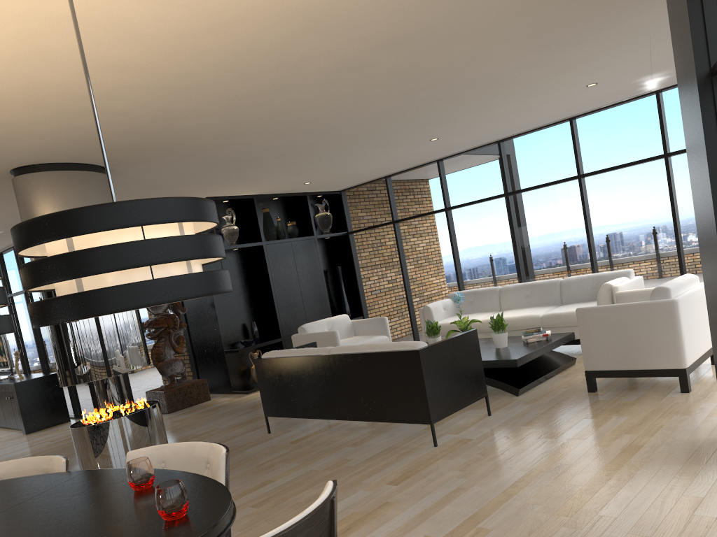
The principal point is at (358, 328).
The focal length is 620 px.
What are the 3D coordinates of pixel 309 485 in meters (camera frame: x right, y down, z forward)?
(-0.34, 1.10, 4.30)

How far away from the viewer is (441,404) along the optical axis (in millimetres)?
4723

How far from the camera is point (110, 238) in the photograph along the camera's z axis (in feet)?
5.04

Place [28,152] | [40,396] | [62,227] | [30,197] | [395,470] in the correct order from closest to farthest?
[62,227], [395,470], [28,152], [30,197], [40,396]

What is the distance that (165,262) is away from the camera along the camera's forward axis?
152cm

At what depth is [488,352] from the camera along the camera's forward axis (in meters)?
6.23

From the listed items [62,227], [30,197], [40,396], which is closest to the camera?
[62,227]

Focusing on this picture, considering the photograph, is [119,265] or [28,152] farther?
[28,152]

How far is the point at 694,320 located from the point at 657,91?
311 centimetres

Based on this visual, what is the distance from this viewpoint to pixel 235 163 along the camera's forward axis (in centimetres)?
646

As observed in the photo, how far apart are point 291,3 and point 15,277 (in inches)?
341

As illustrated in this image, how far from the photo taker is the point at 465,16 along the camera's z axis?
3578 millimetres

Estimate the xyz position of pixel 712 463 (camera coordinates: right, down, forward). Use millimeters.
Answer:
(1962, 756, 3426)

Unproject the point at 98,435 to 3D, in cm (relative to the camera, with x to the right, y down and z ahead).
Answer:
(-221, 92, 526)

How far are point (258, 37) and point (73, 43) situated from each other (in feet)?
3.04

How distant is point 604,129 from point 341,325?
400cm

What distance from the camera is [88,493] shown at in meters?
2.33

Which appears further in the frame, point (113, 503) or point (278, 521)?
point (278, 521)

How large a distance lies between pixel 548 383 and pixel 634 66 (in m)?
2.97

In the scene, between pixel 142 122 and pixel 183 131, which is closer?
pixel 142 122

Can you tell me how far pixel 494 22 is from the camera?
12.4 ft

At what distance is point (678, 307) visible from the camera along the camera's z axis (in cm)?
476

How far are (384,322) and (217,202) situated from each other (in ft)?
9.57
